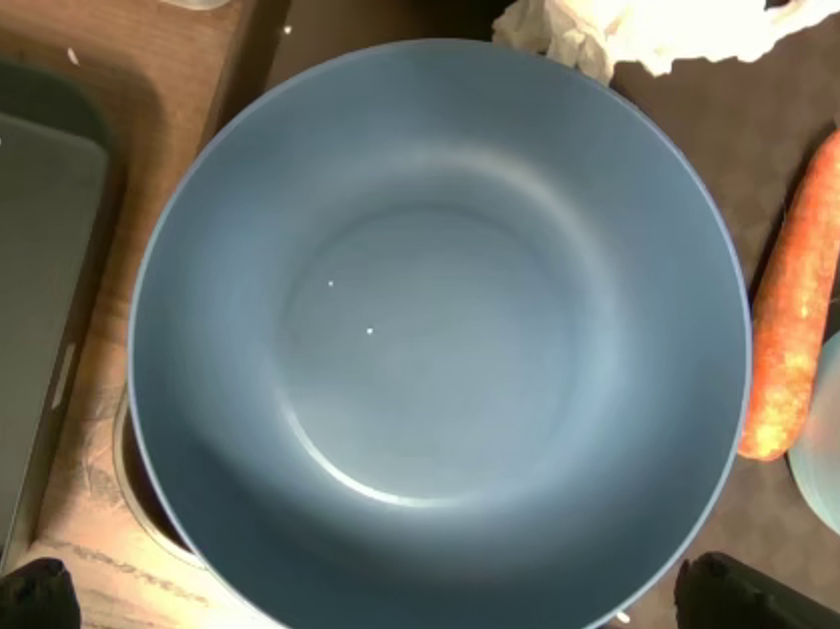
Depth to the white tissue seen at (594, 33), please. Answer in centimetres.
It's 23.5 centimetres away.
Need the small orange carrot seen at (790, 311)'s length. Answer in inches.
I'd guess 5.1 inches.
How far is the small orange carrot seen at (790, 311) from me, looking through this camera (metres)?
About 0.244 metres from the camera.
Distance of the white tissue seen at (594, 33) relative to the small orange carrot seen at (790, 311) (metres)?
About 0.127 metres, straight-line.
